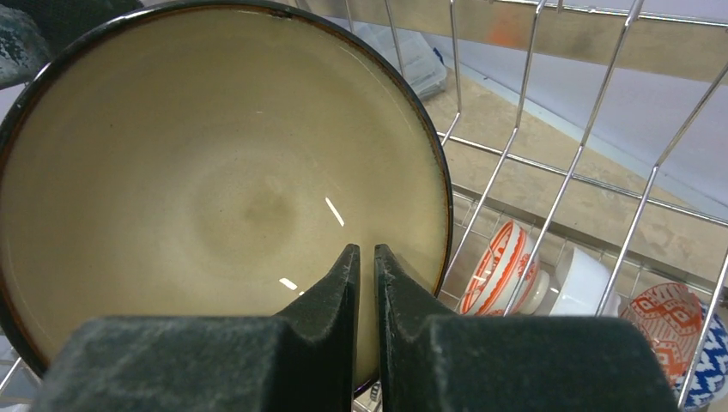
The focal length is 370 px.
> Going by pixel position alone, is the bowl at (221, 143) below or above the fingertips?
above
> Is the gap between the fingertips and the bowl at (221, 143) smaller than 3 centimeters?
no
